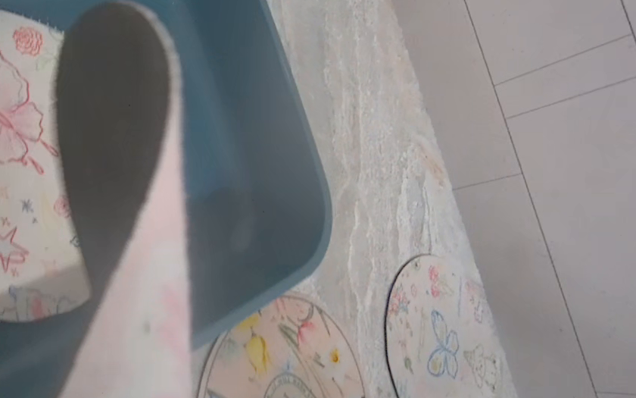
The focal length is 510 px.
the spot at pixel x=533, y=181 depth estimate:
640mm.
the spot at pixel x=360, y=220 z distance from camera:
496mm.
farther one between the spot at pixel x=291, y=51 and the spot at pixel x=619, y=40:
The spot at pixel x=619, y=40.
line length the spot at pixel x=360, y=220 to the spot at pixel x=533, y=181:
238mm.
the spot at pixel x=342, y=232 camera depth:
475mm.
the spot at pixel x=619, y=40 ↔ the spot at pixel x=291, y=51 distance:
313mm.
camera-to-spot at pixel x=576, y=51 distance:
592mm.
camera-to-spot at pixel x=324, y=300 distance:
442mm.
